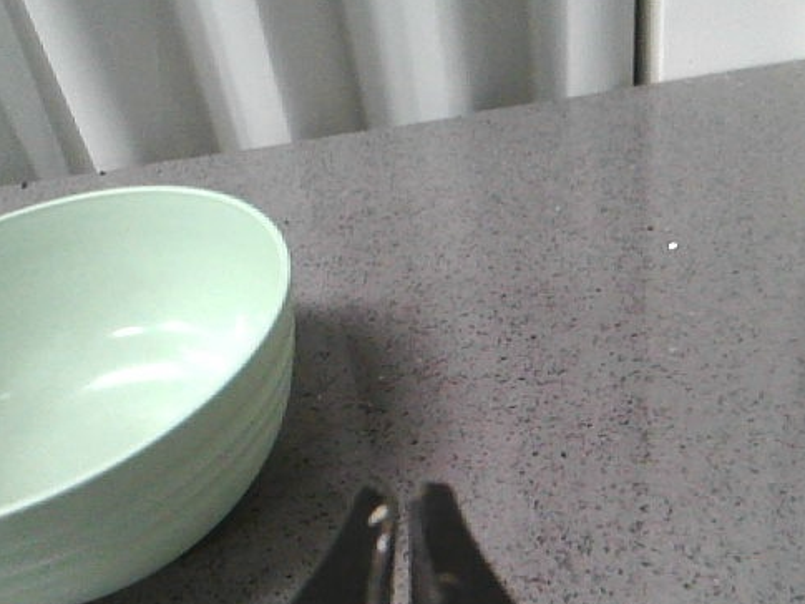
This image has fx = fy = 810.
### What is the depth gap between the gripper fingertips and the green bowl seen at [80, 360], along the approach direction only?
0.260 meters

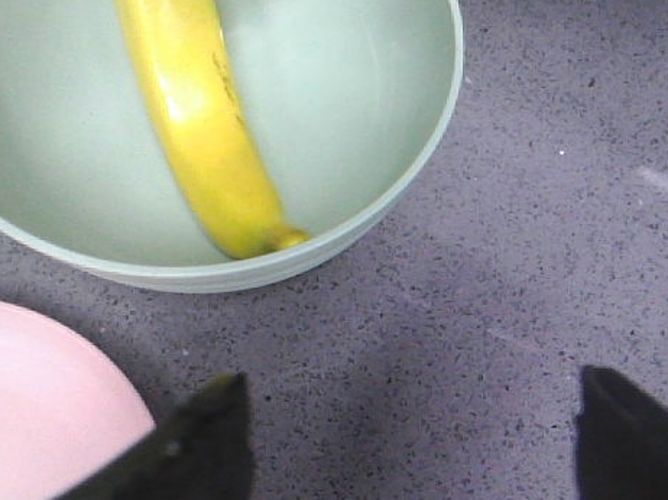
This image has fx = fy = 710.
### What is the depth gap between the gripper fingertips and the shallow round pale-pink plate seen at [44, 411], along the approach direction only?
0.151 meters

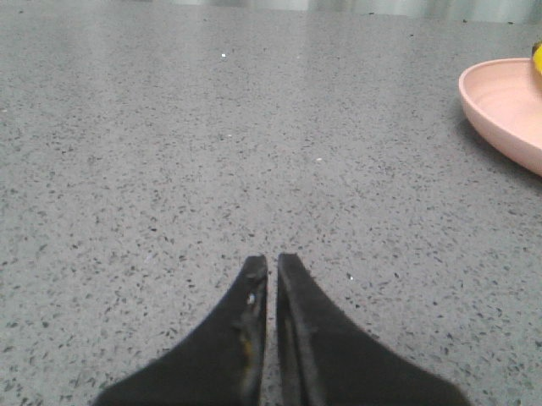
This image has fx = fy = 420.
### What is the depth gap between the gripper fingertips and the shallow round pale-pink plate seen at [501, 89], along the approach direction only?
0.250 meters

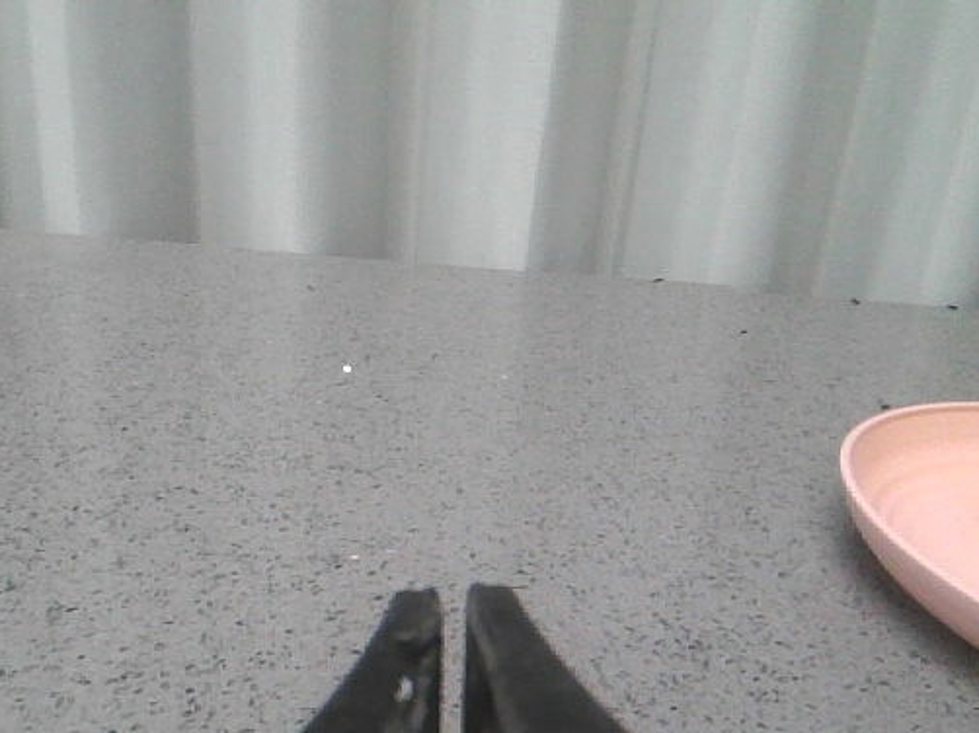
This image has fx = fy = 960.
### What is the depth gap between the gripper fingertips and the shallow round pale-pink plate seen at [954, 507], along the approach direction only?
0.224 meters

